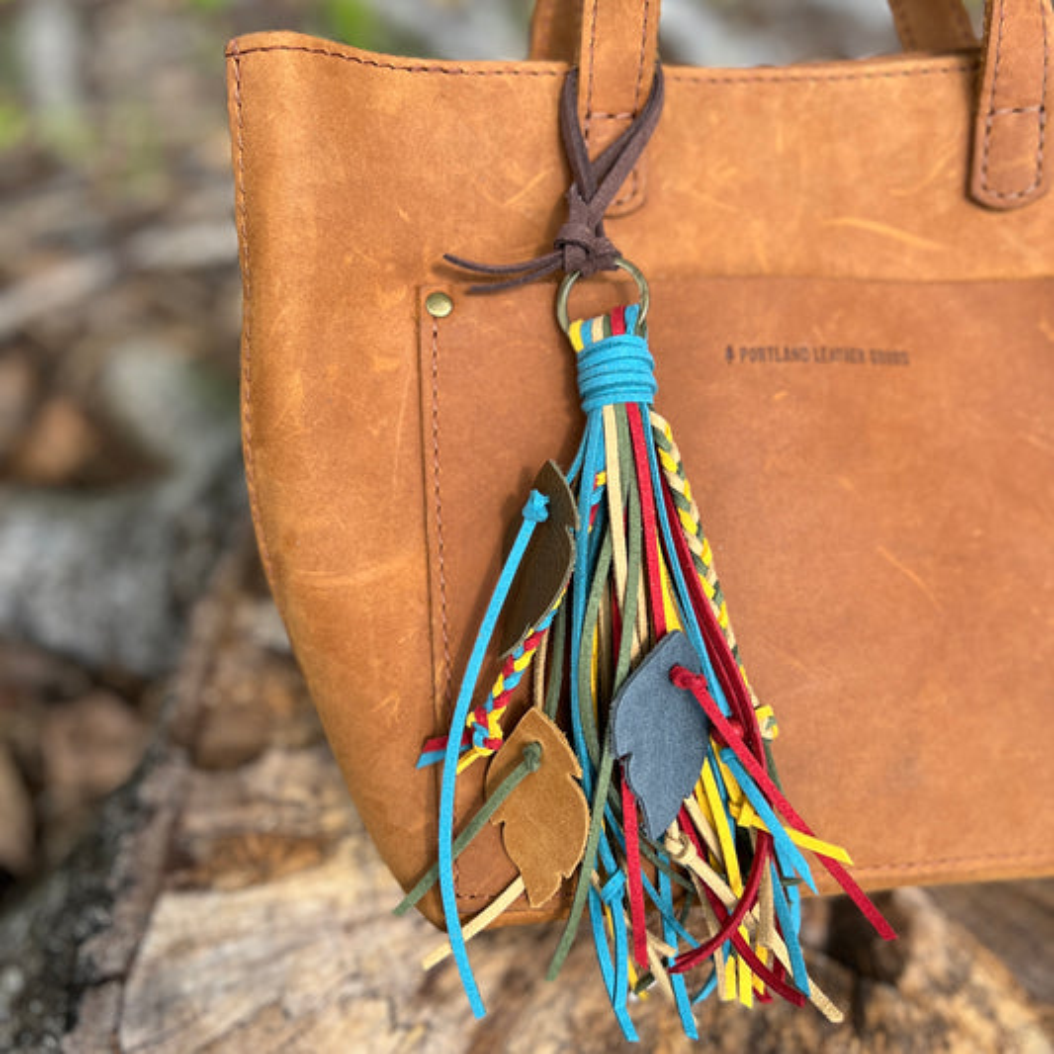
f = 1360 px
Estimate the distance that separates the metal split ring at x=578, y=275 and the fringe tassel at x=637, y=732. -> 128 millimetres
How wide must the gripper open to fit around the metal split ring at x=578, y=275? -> 26 millimetres
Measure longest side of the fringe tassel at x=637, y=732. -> 187 millimetres
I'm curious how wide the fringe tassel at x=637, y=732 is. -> 91 millimetres
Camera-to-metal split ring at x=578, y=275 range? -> 380 millimetres
